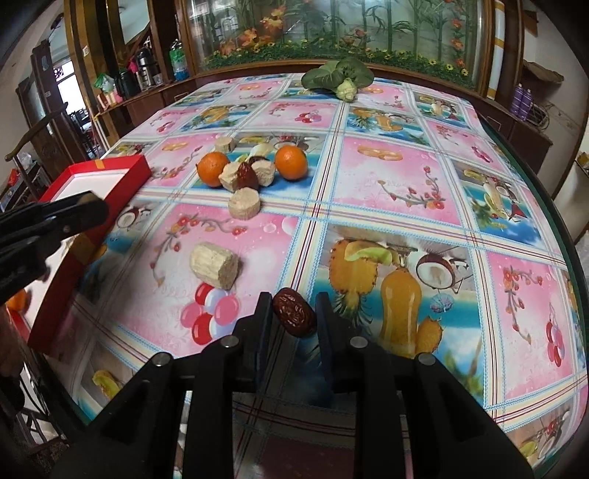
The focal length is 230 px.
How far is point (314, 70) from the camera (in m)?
0.357
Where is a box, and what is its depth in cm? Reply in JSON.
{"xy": [110, 177], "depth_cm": 24.5}
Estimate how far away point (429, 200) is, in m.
0.181
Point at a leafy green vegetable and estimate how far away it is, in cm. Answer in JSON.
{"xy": [339, 78], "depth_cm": 33.0}
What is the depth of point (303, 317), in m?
0.108
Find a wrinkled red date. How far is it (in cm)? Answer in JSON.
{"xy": [295, 313], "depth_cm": 10.8}
